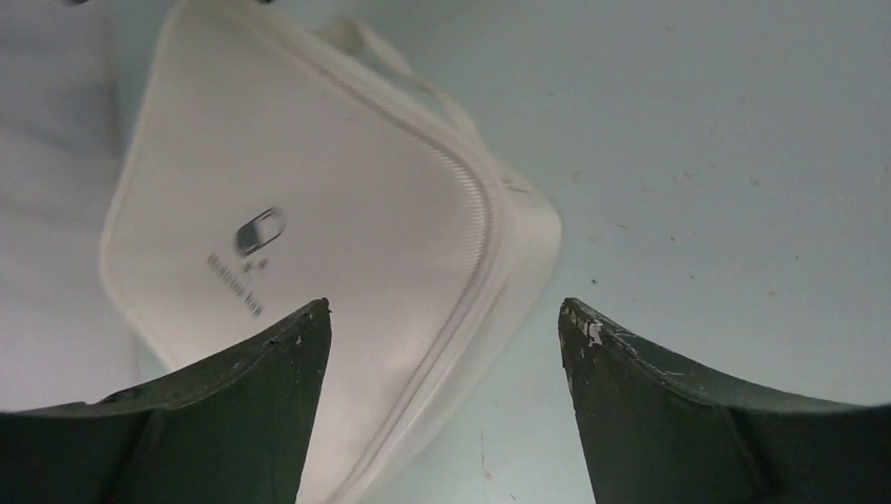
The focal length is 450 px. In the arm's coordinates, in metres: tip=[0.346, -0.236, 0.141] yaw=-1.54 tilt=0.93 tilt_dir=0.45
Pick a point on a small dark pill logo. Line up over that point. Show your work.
Small dark pill logo: at (260, 230)
Spot straight below the gripper: (500, 292)
Error right in the picture ≈ -0.132 m
Error up in the picture ≈ 0.028 m
Picture right, in the arm's axes = (cos(yaw), sin(yaw)) = (cos(-1.54), sin(-1.54)) = (0.031, -1.000)
Picture up, in the arm's axes = (-sin(yaw), cos(yaw)) = (1.000, 0.031)
Move = error right · picture right + error up · picture up = -0.132 · (0.031, -1.000) + 0.028 · (1.000, 0.031) = (0.024, 0.133) m
New position = tip + move = (0.346, -0.236) + (0.024, 0.133) = (0.370, -0.103) m
Length of the move = √(0.024² + 0.133²) = 0.135 m
Lined up before the move (within 0.02 m)? 0.135 ≥ 0.02, so no
